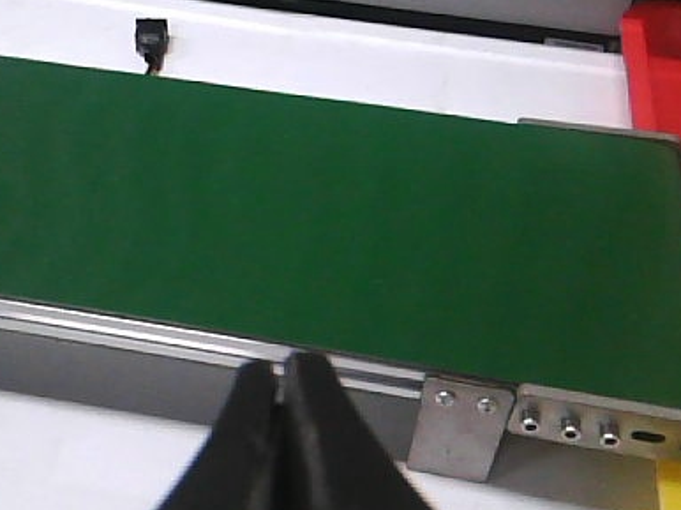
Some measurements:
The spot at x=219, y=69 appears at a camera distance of 21.8 in.
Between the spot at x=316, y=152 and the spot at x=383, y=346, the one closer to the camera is the spot at x=383, y=346.
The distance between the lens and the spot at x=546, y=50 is 23.0 in.
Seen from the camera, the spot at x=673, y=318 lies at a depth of 13.9 in.
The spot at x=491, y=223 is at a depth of 15.0 in.
